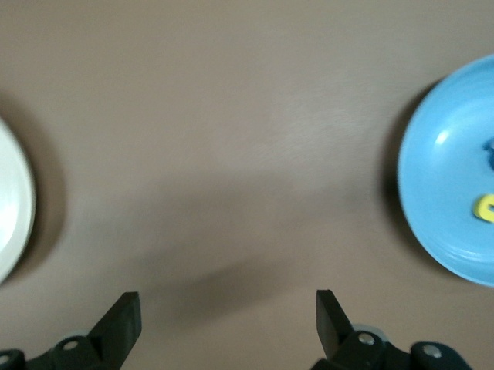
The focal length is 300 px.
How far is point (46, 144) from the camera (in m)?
0.278
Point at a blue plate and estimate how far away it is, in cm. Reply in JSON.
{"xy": [446, 152], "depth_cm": 26.6}
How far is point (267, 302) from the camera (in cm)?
28.4
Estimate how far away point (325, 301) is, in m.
0.134
